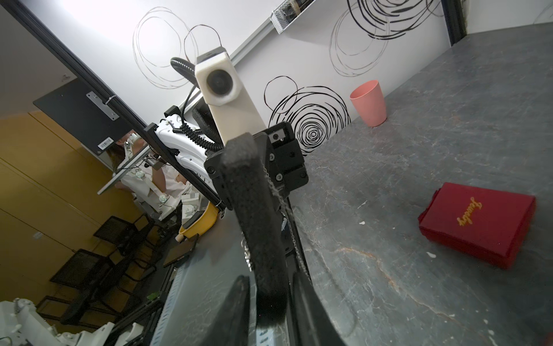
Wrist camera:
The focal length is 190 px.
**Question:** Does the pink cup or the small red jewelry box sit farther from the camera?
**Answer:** pink cup

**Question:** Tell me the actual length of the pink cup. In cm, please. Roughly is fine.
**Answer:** 12

